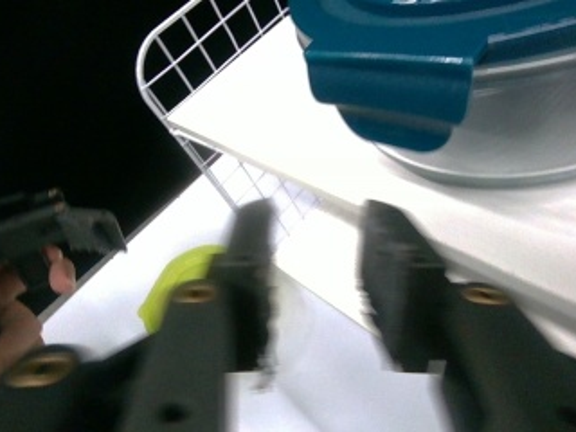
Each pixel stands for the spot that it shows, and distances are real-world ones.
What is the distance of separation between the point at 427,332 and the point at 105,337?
462 millimetres

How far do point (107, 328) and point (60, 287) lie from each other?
267mm

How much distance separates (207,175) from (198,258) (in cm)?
9.4

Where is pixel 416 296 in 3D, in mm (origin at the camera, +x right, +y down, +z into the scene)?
(24, 15, 74)

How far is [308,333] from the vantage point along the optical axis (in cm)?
35.2

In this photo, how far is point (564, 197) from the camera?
0.362 feet

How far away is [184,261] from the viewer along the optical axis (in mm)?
385

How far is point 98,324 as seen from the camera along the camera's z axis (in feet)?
1.542

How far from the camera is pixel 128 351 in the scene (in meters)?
0.067

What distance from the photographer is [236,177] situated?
54.5 cm

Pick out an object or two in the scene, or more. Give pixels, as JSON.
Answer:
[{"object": "teal lid", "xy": [454, 54]}]

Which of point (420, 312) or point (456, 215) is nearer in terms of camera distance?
point (420, 312)

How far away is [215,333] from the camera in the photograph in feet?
0.206

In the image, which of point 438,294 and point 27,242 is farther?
point 27,242

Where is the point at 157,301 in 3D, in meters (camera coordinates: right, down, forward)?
(-0.123, 0.081, 0.365)

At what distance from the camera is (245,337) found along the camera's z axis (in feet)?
0.268

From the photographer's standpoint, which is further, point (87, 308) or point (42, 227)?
point (87, 308)
